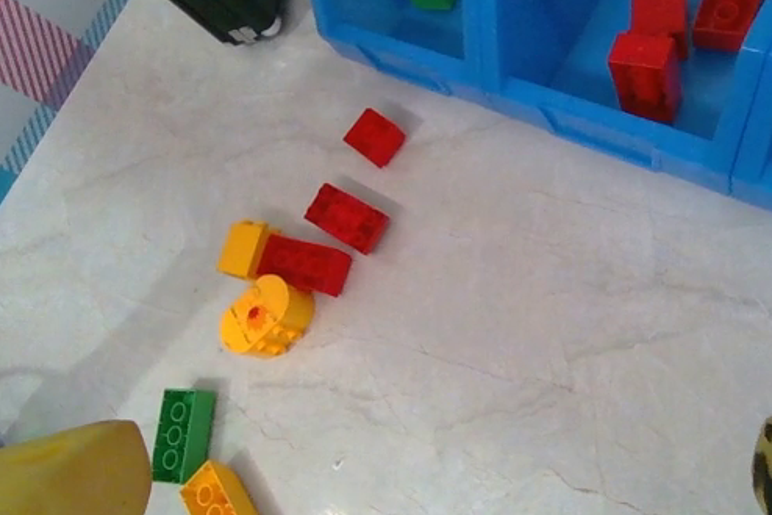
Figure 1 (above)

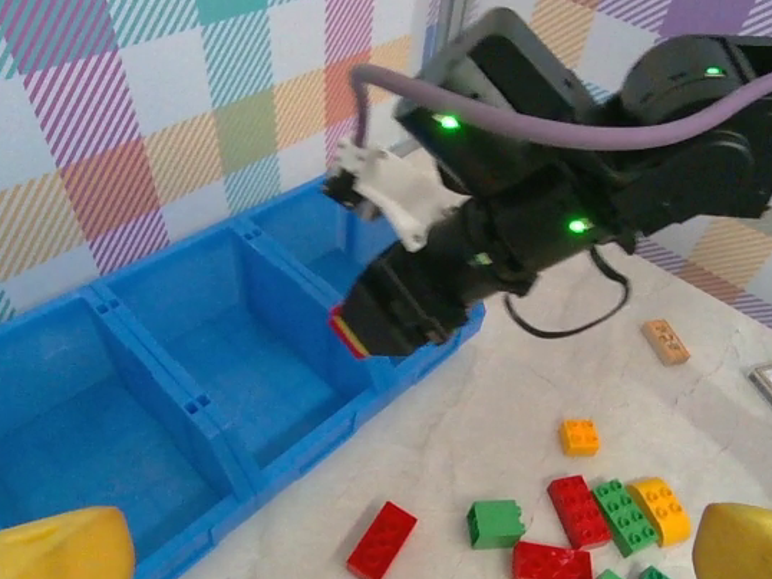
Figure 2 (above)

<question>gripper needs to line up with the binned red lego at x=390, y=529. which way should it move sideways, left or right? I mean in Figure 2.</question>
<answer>left</answer>
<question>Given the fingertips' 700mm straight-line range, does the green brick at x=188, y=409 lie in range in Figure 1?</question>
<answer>yes</answer>
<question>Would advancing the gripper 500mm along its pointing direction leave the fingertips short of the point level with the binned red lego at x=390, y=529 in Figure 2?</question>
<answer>no</answer>
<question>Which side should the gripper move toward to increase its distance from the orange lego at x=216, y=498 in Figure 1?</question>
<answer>right</answer>
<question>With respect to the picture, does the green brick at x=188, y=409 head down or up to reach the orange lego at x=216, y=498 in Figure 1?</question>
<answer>down</answer>
